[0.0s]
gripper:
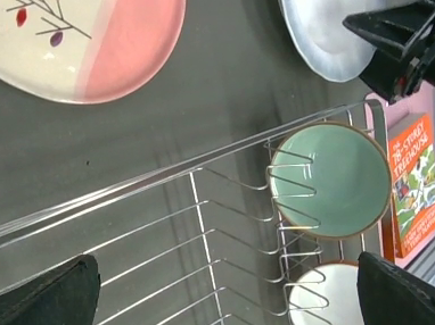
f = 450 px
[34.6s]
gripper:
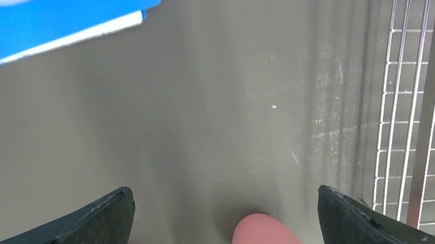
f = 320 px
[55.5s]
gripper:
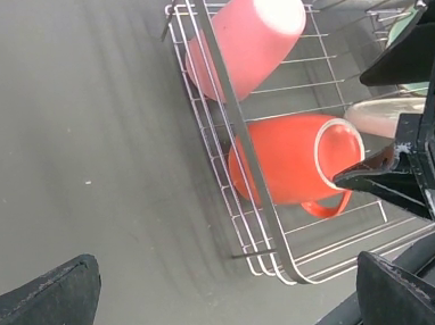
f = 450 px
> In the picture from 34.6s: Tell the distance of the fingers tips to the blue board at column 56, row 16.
0.246 m
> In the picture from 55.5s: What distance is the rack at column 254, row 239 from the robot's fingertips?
0.304 m
